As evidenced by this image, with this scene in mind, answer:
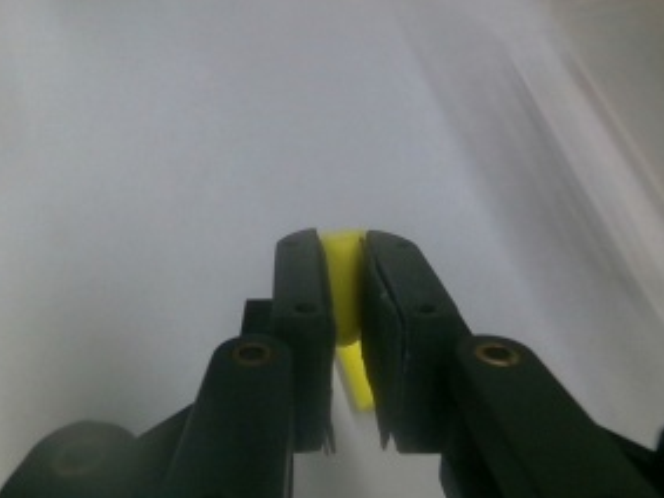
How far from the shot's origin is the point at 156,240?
0.172 metres

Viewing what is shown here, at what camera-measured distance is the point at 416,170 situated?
0.186 meters

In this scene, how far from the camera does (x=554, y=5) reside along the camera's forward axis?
221 millimetres

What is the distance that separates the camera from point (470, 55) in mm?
209

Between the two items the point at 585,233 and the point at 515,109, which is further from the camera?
the point at 515,109

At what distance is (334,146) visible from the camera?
18.9 cm

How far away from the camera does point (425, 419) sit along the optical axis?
0.077 m

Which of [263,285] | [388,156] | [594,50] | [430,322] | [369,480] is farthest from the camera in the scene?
[594,50]

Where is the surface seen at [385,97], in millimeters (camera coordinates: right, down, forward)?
(21, -59, 199)

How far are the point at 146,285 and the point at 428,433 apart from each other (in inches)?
4.59

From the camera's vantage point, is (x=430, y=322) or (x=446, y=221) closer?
(x=430, y=322)

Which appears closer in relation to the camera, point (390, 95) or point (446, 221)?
point (446, 221)

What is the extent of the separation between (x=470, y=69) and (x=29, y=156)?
174 mm

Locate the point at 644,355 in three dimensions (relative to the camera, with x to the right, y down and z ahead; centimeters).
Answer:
(9.4, 3.2, 16.1)

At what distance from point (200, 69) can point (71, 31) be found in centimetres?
6.2

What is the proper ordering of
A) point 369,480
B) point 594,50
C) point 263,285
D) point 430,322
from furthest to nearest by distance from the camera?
point 594,50, point 263,285, point 369,480, point 430,322

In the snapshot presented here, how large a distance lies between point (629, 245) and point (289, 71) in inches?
5.44

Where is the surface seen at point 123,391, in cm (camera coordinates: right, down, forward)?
(-6.4, 4.3, 15.1)

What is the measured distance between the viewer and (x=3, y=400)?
149mm

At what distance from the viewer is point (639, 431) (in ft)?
0.500

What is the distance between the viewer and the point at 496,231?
17.7 centimetres

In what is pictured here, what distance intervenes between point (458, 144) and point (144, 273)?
0.398 ft

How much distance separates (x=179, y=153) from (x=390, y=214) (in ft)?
0.265
